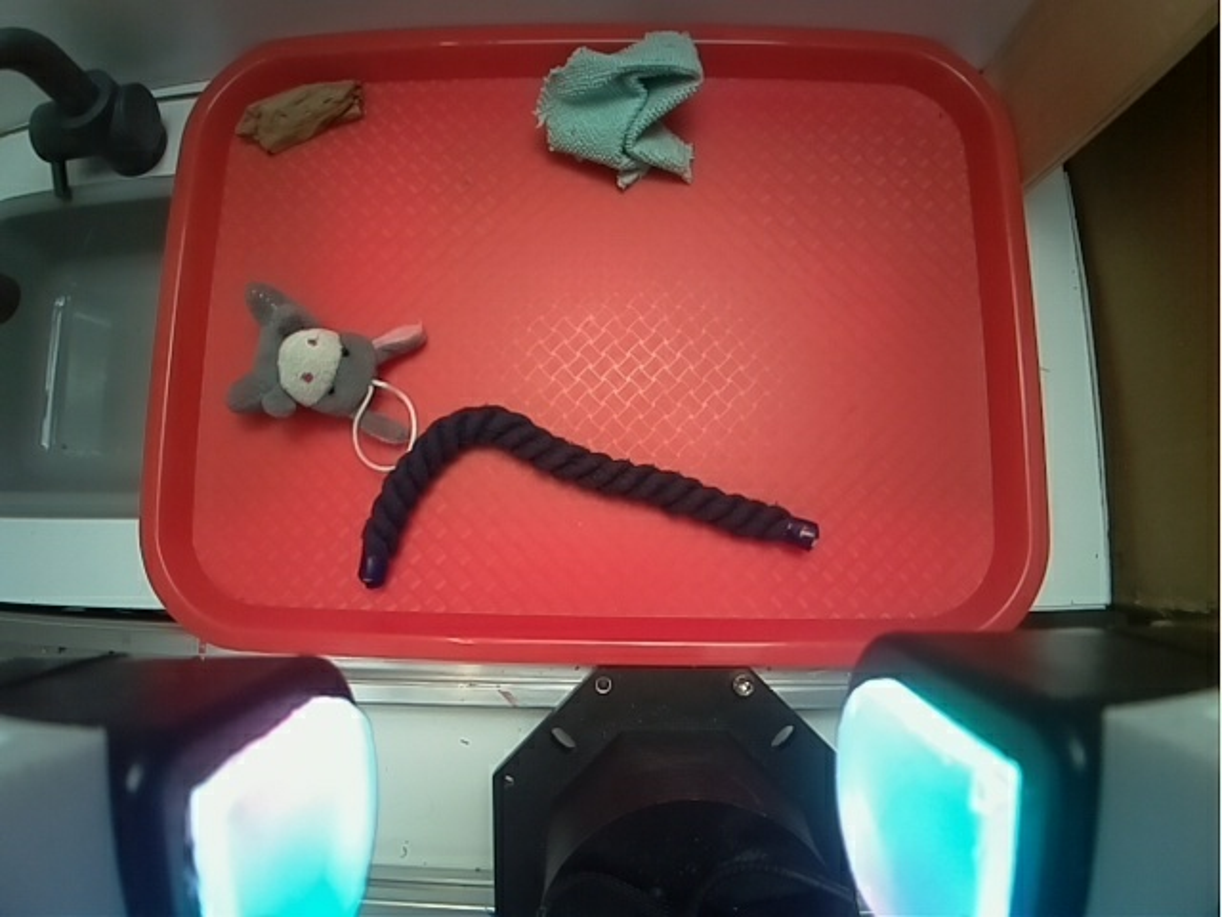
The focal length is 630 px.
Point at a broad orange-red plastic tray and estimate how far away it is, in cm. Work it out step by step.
Position in the image: (800, 247)
Opposite edges: (157, 345), (1035, 345)
Span in the image = 1035 - 157 = 878 px
Actual span ≈ 42.5 cm
Distance = focal length * actual span / span in the image = 630 * 42.5 / 878 = 30.5 cm
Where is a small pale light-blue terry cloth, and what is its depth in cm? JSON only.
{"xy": [619, 104], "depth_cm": 29.5}
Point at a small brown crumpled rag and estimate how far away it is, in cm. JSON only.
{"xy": [300, 115], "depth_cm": 31.7}
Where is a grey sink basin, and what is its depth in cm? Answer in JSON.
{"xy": [77, 363], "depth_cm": 33.1}
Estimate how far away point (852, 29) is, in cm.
29.8
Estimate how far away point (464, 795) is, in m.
0.294
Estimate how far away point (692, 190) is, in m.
0.309
